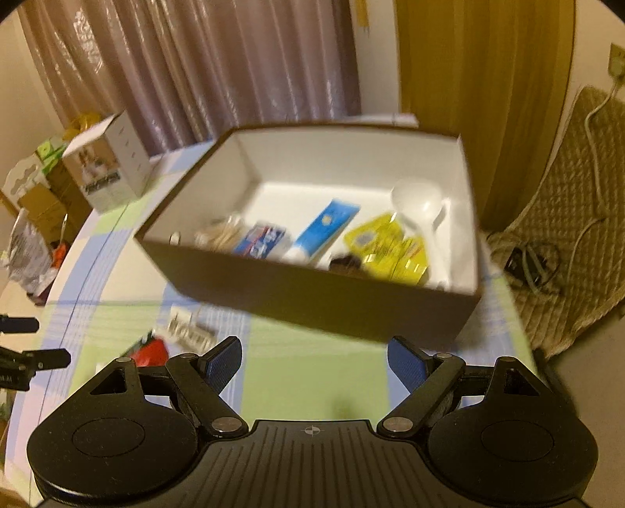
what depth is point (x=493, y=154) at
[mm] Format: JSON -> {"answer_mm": 655}
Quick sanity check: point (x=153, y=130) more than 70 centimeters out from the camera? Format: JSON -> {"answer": true}
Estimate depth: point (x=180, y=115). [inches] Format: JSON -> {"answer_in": 51.2}
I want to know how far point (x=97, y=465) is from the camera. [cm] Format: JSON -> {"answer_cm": 3.4}
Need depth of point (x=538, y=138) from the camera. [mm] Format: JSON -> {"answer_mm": 588}
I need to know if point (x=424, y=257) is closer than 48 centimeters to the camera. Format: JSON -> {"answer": true}
